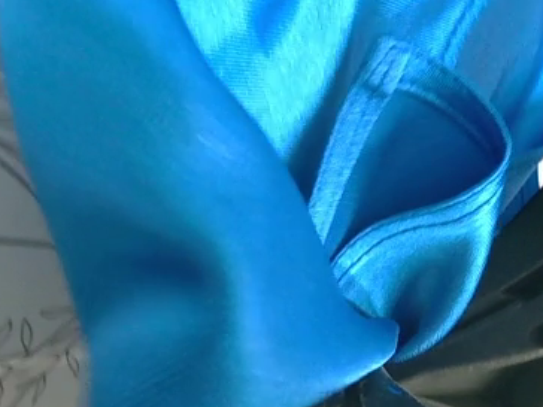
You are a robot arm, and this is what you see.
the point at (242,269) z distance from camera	9.5 cm
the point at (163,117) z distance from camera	8.5 cm
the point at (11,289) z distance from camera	8.9 cm
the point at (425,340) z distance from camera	16.6 cm
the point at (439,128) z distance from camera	15.4 cm
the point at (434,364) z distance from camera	17.0 cm
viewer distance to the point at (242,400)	9.0 cm
